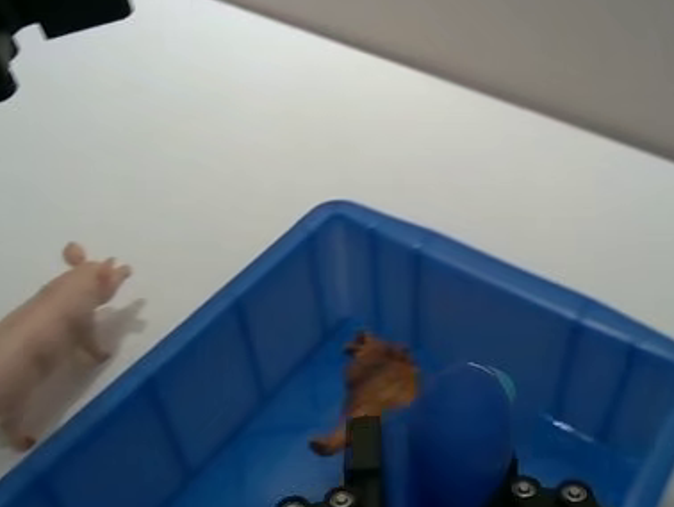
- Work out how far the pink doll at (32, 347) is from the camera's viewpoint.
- The camera is 31.4 centimeters from the pink doll at (32, 347).
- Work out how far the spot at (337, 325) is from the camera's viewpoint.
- The camera is 35.4 centimeters from the spot at (337, 325).
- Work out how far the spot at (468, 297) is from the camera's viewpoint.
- The camera is 29.3 centimeters from the spot at (468, 297).
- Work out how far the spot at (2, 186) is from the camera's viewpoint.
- The camera is 46.9 centimeters from the spot at (2, 186).
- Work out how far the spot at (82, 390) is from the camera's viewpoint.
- The camera is 34.6 centimeters from the spot at (82, 390).
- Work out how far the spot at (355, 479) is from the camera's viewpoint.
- The camera is 15.5 centimeters from the spot at (355, 479).
